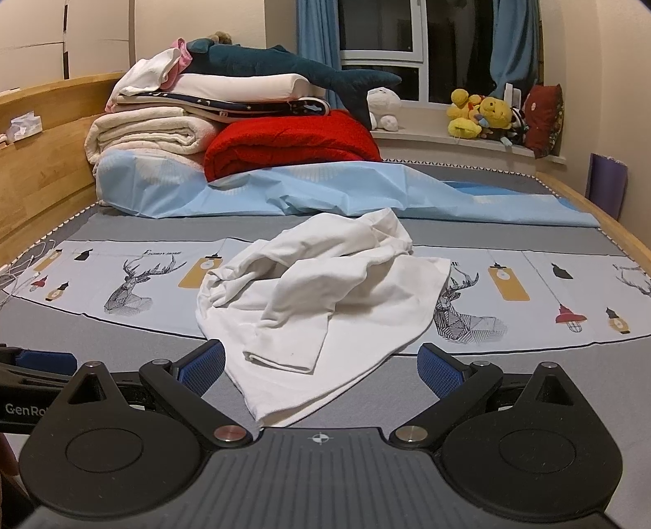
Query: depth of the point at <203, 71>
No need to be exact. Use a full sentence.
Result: Relative to the camera, the point at <203, 71> sits at a depth of 95 centimeters.
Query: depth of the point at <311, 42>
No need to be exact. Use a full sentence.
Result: Relative to the camera, the point at <311, 42> sits at a depth of 157 centimeters.
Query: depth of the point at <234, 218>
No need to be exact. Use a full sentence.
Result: Relative to the camera, the point at <234, 218> sits at a depth of 85 centimeters.
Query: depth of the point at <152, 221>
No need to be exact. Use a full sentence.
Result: Relative to the camera, the point at <152, 221> sits at a depth of 87 centimeters.
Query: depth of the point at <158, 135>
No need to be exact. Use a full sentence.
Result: Relative to the camera, the point at <158, 135> sits at a depth of 93 centimeters.
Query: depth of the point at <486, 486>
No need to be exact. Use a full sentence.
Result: Relative to the camera, the point at <486, 486> sits at a depth of 4 centimeters.
